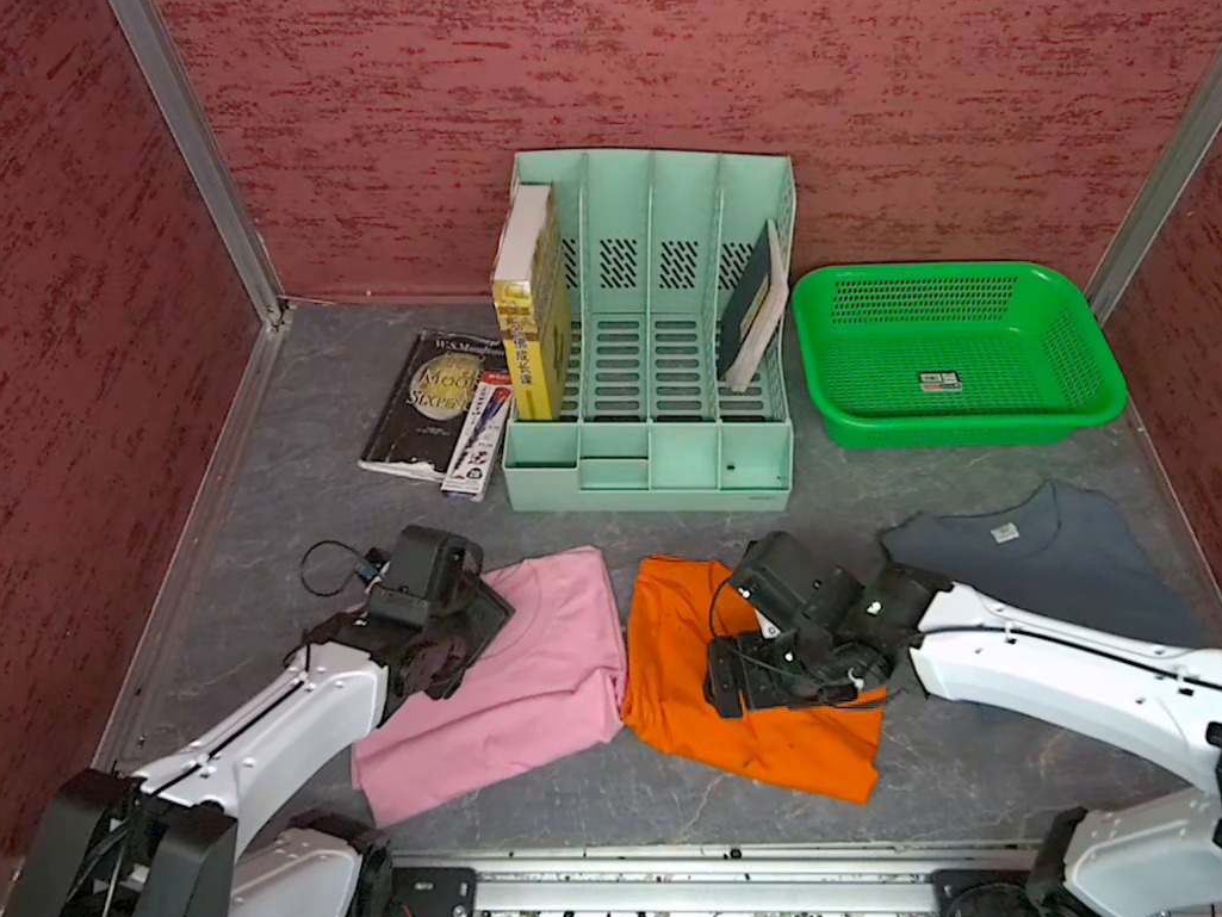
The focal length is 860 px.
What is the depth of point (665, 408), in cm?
111.5
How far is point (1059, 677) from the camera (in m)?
0.51
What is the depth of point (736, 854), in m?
0.81
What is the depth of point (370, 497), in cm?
102.9
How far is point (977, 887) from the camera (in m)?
0.75
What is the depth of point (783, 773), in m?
0.83
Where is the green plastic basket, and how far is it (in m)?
(894, 357), 1.171 m
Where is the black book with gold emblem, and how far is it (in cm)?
(416, 428), 106.8 cm
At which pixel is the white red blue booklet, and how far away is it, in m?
(481, 432), 1.048 m
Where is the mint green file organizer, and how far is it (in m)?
(680, 318), 1.205 m
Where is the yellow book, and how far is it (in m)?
(537, 314), 0.910 m
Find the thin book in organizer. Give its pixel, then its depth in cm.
(756, 315), 102.9 cm
